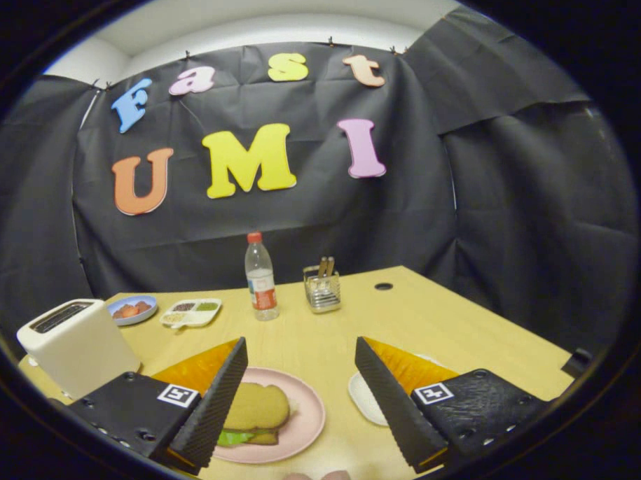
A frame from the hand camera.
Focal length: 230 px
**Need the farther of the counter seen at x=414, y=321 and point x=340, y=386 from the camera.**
the counter seen at x=414, y=321

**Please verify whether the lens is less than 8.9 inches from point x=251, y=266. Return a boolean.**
false

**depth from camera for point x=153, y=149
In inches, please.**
28.0 inches

